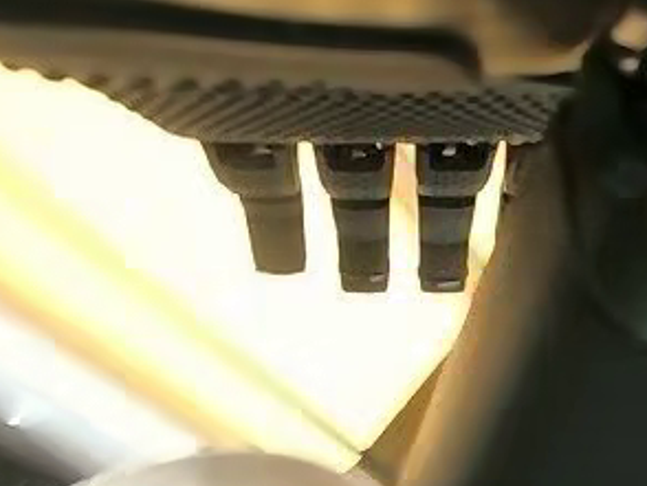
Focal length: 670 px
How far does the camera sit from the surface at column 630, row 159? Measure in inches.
1.9 inches
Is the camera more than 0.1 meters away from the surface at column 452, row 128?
no
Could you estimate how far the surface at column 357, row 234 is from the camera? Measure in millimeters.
155 millimeters
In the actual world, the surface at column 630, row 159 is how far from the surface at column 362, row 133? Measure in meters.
0.038 meters
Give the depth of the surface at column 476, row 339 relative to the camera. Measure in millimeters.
62 millimeters
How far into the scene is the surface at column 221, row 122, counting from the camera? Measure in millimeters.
80 millimeters
